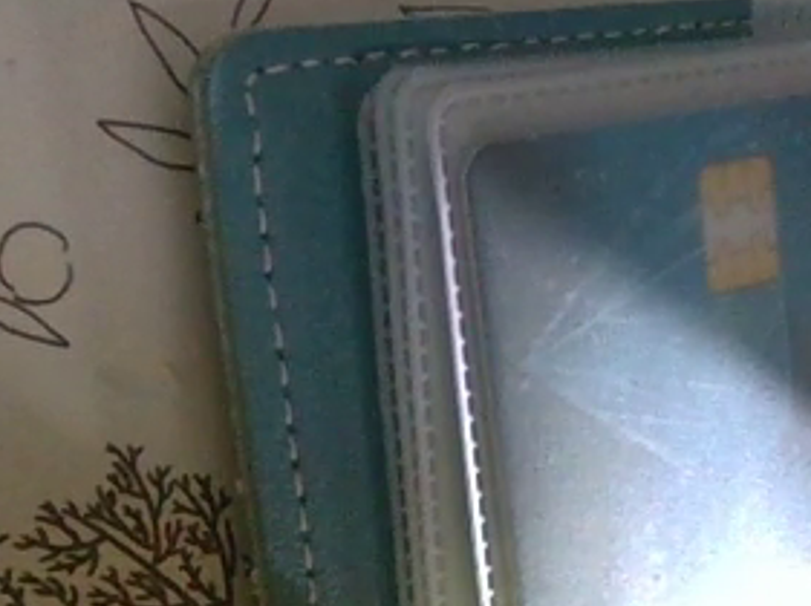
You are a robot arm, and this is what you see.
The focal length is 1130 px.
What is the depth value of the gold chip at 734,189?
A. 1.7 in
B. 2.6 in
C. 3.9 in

C.

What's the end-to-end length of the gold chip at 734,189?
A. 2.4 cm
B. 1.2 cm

B.

